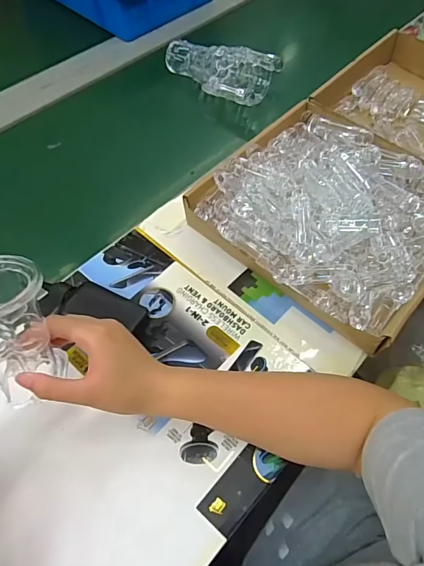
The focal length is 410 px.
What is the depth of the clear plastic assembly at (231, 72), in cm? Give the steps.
Edge pixels: (165, 54), (270, 84)
Real size: about 18.7 cm
Size in pixels = sqrt((270 - 165)^2 + (84 - 54)^2) = 109 px
Depth = focal length * real size / size in pixels = 410 * 18.7 / 109 = 70.3 cm
